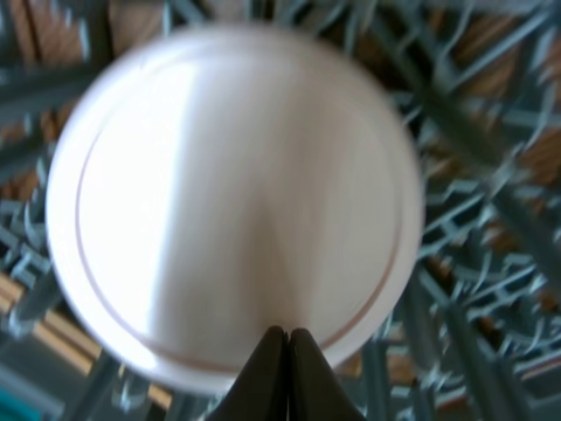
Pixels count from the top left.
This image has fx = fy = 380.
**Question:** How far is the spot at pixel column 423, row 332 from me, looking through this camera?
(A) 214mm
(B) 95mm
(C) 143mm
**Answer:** (C) 143mm

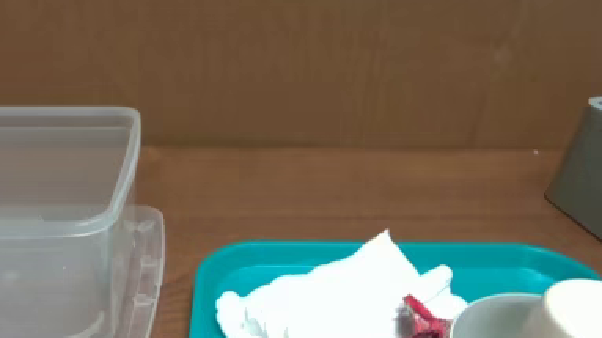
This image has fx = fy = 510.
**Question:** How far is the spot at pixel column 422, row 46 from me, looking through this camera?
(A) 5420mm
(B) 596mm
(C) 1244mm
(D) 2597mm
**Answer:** (B) 596mm

